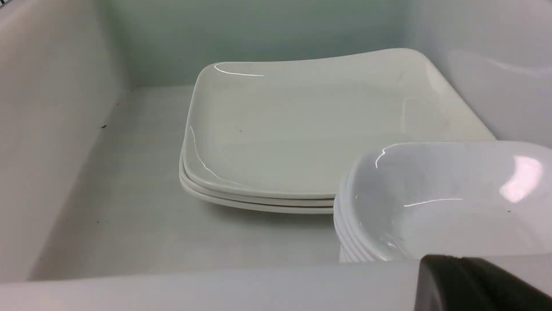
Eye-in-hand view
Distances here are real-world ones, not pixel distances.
[INFO] direct distance the point at <51, 127>–the point at <325, 19>: 0.312 m
[INFO] farther from camera (the point at <325, 19> vs the point at <487, 222>): The point at <325, 19>
[INFO] range to the point at <170, 169>: 0.443 m
[INFO] deeper of the point at <399, 91> and the point at <544, 91>: The point at <399, 91>
[INFO] lens-to-point at <51, 127> distance: 0.404 m
